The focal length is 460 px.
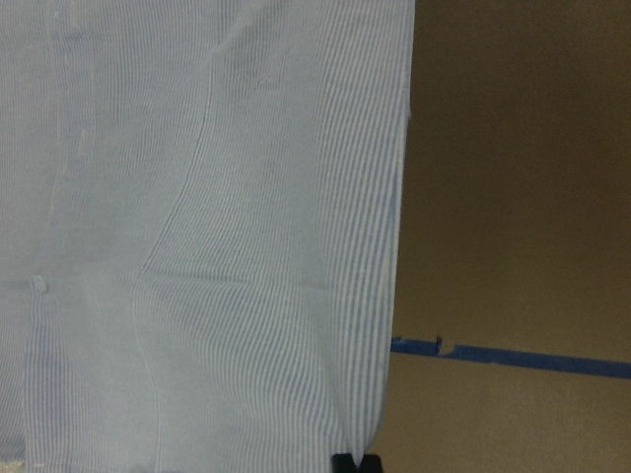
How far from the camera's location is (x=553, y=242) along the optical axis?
0.900ft

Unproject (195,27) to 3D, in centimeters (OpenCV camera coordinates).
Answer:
(-8.2, -14.2, 31.0)

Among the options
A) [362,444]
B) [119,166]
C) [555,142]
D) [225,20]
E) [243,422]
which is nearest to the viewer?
[362,444]

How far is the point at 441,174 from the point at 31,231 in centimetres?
31.4

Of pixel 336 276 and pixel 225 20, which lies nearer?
pixel 336 276

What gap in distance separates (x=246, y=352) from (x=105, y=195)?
0.177 m

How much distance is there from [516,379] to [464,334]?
42 mm

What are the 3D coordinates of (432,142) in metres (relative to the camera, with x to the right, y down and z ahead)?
(0.072, -0.058, 0.285)

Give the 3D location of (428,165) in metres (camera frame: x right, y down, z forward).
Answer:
(0.070, -0.044, 0.287)

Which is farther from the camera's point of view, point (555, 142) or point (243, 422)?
point (555, 142)

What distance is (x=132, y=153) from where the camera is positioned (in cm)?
33.5

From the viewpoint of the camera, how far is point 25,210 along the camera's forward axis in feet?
1.177

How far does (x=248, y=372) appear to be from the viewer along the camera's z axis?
249 millimetres

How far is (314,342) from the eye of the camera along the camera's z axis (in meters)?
0.234

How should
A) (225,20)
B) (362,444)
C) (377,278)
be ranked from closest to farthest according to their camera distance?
(362,444), (377,278), (225,20)

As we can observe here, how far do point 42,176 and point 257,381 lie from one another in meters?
0.247

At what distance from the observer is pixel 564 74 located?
10.38 inches

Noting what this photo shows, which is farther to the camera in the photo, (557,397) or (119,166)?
(119,166)

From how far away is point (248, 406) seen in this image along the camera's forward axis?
0.244m

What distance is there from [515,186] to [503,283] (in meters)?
0.060

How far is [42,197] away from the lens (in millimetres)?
356

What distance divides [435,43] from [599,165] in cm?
12.0

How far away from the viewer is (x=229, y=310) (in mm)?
272
